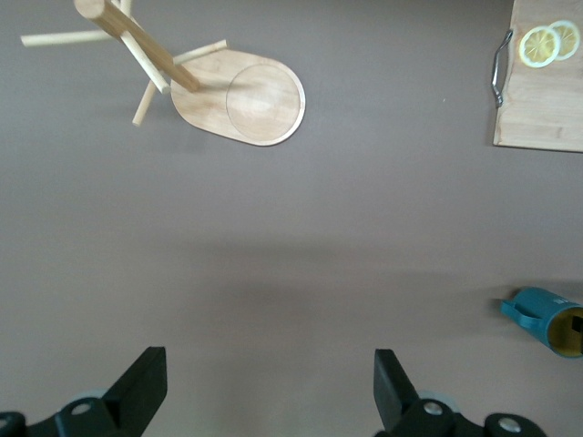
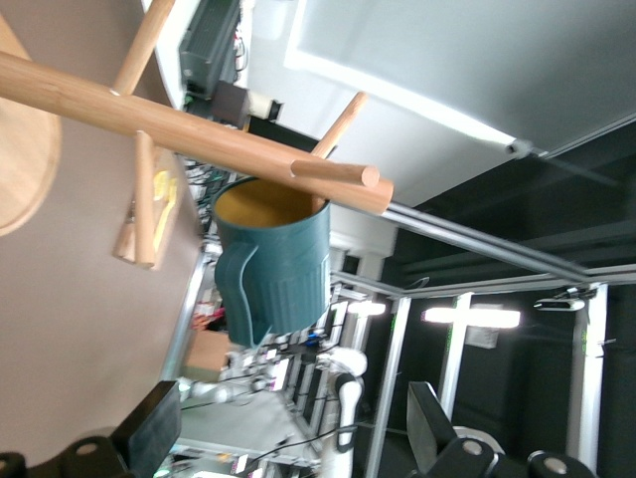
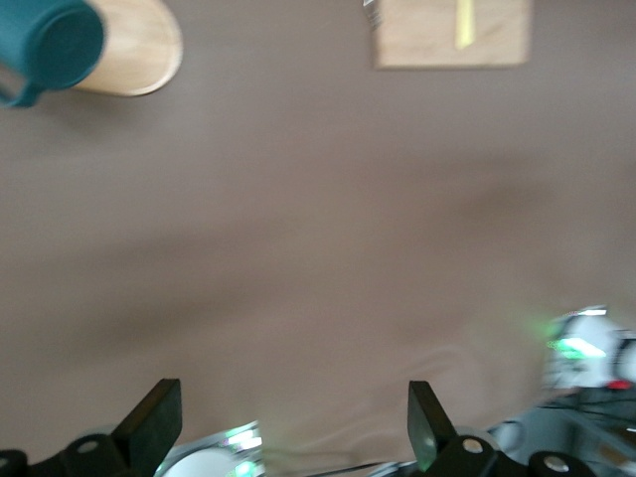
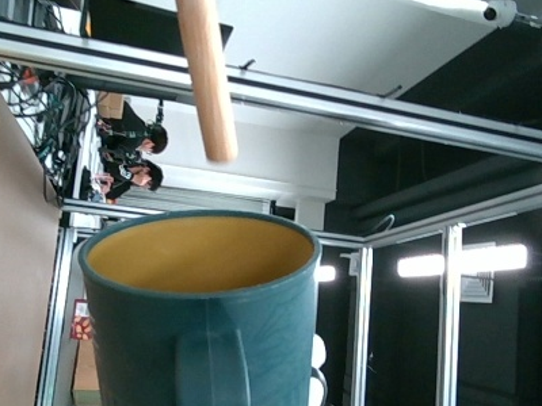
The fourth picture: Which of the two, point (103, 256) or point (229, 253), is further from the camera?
point (229, 253)
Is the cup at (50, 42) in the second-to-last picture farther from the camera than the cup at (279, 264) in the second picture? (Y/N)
Y
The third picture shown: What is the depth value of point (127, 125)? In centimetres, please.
approximately 53.5 cm
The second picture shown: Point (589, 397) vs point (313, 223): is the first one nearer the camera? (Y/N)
N
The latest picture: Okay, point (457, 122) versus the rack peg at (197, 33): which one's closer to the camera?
the rack peg at (197, 33)
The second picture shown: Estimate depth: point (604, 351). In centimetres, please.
approximately 101.2 cm
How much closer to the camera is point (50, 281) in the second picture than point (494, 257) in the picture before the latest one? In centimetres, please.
40.7 cm
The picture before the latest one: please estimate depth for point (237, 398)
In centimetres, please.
approximately 70.3 cm
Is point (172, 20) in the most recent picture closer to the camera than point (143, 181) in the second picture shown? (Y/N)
N
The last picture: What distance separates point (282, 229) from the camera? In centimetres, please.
approximately 20.5 cm
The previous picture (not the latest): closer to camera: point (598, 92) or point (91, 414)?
point (91, 414)
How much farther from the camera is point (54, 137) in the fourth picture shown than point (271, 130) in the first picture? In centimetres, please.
83.7 cm
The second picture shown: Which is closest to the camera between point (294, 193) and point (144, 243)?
point (144, 243)
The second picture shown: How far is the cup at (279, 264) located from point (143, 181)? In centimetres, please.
approximately 9.2 cm
